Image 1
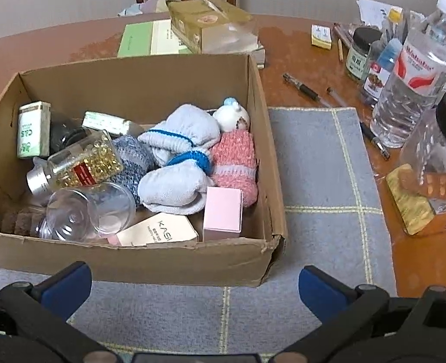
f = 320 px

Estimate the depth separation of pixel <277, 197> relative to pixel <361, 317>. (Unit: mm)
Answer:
152mm
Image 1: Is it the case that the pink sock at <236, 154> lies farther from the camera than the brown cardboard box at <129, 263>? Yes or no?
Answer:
yes
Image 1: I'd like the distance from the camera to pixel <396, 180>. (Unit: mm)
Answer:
355mm
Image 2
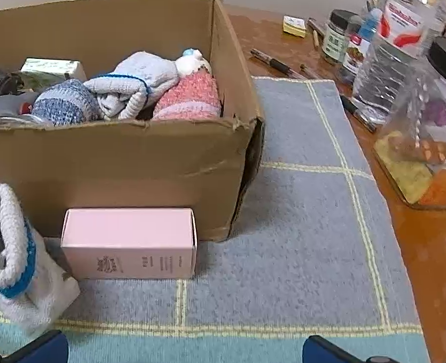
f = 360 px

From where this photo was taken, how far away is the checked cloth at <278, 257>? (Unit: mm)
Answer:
255mm
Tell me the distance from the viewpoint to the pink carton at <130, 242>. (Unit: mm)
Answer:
203mm
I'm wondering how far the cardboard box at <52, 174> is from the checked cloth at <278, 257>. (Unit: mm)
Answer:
161mm
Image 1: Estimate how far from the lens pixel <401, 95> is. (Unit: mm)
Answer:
342mm
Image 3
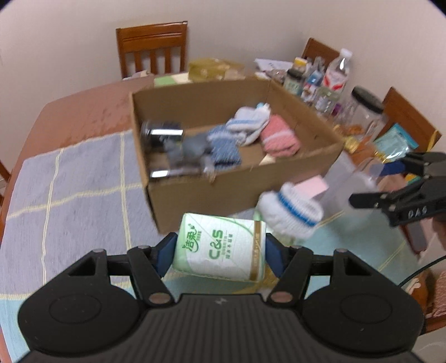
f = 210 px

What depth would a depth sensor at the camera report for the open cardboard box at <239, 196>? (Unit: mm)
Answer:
254mm
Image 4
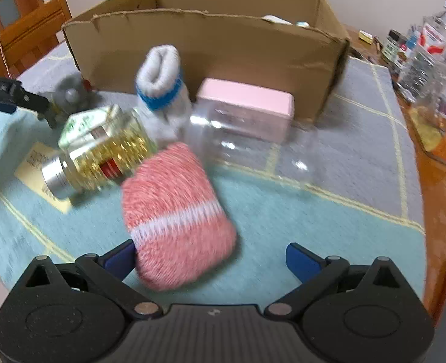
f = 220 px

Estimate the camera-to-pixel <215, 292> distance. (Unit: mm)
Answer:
138mm
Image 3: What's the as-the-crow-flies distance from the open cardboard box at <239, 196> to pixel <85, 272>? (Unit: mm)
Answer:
201mm
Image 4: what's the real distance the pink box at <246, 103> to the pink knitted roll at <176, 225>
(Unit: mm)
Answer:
112mm
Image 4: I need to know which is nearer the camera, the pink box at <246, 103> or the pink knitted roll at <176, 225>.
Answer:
the pink knitted roll
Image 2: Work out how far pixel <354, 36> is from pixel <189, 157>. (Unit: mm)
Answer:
356mm
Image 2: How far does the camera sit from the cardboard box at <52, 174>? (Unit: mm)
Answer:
190mm
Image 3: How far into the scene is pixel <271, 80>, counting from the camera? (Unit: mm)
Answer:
389mm
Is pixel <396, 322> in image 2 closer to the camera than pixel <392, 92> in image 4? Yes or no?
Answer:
yes
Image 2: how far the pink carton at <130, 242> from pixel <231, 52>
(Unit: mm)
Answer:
158mm
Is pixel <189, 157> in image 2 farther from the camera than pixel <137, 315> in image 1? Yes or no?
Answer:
no
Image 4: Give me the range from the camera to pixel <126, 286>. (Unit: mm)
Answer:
64mm
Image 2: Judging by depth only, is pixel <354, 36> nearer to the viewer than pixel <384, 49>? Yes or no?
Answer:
no
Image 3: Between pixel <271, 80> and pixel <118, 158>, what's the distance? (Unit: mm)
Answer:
344mm
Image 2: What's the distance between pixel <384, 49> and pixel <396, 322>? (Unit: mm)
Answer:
287mm
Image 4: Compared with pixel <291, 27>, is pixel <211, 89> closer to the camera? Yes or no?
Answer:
no
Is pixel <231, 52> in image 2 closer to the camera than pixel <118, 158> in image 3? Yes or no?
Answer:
yes
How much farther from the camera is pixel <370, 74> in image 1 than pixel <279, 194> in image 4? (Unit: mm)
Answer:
239mm
